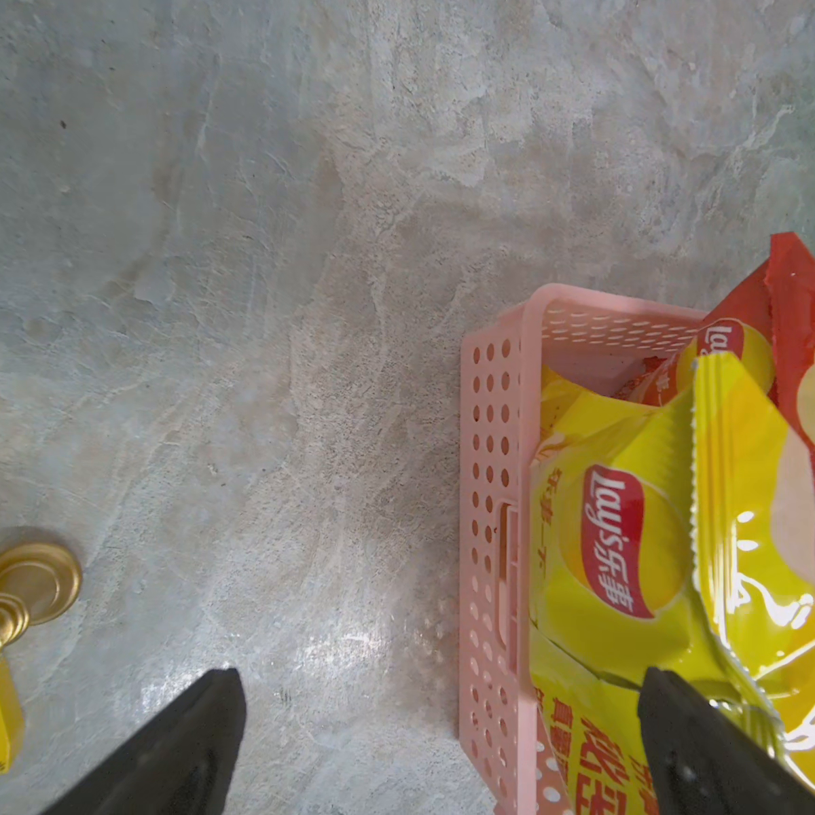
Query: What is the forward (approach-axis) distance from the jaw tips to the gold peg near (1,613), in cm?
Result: Something like 4.3 centimeters.
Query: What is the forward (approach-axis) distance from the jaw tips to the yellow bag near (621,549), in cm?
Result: Something like 3.0 centimeters.
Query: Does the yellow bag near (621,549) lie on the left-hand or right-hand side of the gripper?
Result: I'd say right.
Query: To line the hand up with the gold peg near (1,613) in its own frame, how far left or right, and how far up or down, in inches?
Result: In gripper coordinates, pointing the fingers straight at the gold peg near (1,613) calls for a shift of 5.6 inches left and 1.1 inches down.
